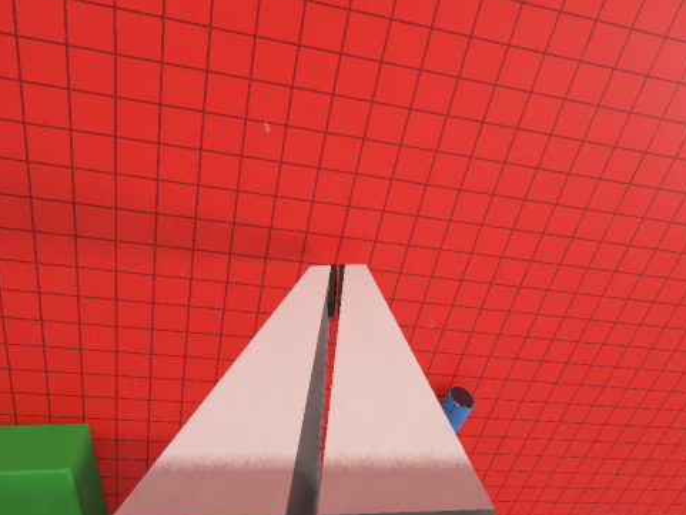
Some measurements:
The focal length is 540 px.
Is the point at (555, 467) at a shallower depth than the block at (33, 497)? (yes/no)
no
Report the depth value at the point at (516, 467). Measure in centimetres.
roughly 23 centimetres
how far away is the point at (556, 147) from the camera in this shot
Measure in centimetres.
roughly 15 centimetres
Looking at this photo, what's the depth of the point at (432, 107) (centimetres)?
roughly 14 centimetres
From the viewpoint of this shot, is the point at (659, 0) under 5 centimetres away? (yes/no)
no
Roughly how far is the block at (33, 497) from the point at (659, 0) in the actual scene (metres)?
roughly 0.24 metres
